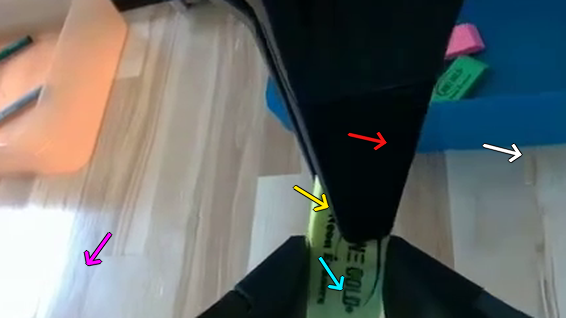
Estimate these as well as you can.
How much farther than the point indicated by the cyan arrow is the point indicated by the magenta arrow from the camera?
~246 millimeters.

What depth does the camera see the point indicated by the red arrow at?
~78 millimeters.

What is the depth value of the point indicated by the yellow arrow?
~100 millimeters.

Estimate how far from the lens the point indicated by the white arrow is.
~257 millimeters.

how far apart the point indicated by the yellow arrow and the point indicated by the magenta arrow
~303 millimeters.

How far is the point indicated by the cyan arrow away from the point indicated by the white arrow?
~212 millimeters.

